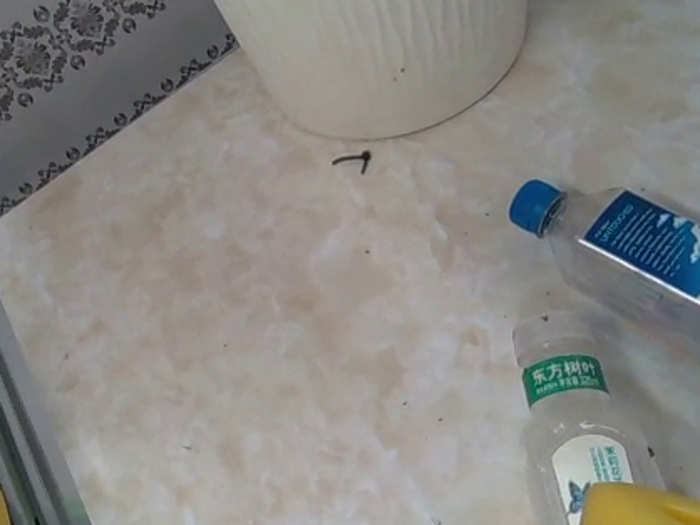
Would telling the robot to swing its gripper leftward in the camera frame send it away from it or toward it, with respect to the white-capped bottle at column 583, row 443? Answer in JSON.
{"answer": "away from it"}
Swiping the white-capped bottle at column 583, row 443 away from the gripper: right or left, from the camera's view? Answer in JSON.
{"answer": "right"}
